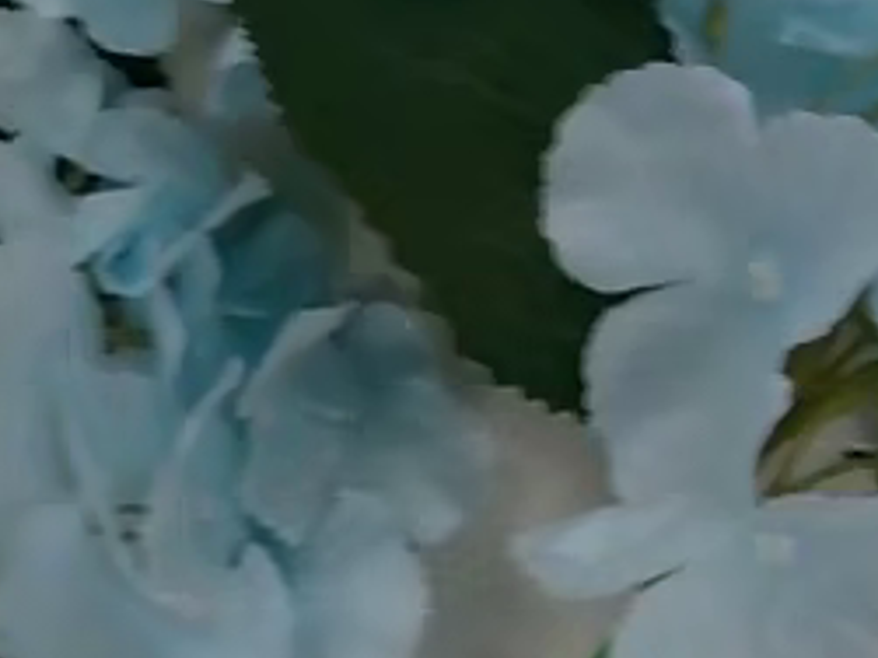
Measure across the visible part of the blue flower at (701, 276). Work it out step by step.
True size ≈ 3.9 cm
Endpoints: (548, 172), (796, 342)
Apparent size = √((796 − 548)² + (342 − 172)²) = 301 px
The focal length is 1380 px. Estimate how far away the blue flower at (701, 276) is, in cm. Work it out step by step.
Distance = focal length × true size / apparent size = 1380 × 3.9 / 301 = 17.9 cm
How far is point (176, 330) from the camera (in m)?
0.23
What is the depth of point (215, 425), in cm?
23.6
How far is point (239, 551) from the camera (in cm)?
24.2
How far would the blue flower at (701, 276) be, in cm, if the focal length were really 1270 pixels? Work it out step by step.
Distance = focal length × true size / apparent size = 1270 × 3.9 / 301 = 16.5 cm
